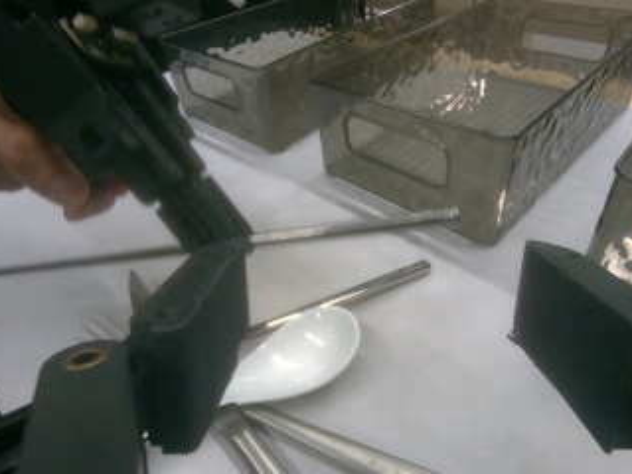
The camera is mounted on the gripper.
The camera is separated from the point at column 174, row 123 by 20.8 centimeters.
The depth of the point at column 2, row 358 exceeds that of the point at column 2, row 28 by 9.9 centimeters.
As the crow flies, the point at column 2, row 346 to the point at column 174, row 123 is 16.7 centimeters.
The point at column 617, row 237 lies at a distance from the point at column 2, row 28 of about 26.2 centimeters.
